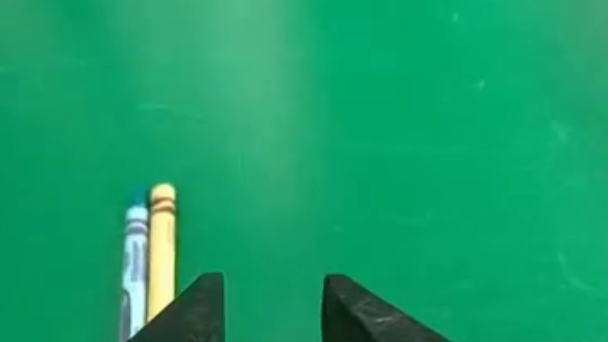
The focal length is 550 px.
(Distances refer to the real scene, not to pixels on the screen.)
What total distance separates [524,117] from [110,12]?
0.188 meters

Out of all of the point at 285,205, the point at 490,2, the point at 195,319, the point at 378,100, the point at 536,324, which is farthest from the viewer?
the point at 490,2

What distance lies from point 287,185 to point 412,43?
7.9 centimetres

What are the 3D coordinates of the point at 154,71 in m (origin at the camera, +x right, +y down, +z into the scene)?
(-0.065, -0.043, 0.236)

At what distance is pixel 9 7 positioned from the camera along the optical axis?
0.905 feet

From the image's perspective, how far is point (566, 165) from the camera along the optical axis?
19.0 centimetres

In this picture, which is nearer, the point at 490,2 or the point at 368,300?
the point at 368,300

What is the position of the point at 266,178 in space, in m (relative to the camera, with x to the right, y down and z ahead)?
(-0.014, 0.003, 0.199)

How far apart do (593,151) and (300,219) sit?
0.097 m

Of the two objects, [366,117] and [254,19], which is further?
[254,19]

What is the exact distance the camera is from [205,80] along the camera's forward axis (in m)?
0.229

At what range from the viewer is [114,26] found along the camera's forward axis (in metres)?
0.256

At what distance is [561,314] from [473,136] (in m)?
0.065

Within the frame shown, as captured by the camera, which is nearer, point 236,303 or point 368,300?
point 368,300

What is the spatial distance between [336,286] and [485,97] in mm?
132

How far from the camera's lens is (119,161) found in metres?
0.210

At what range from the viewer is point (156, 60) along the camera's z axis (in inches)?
9.44

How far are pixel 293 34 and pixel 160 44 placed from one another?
0.060 meters

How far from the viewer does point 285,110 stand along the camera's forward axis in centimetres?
21.5

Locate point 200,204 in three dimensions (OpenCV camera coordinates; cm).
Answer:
(-3.7, 1.2, 19.6)

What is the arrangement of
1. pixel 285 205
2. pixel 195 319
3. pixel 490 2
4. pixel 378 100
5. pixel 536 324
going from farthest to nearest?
pixel 490 2, pixel 378 100, pixel 285 205, pixel 536 324, pixel 195 319

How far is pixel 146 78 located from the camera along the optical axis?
234 mm

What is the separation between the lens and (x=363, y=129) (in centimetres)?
20.6
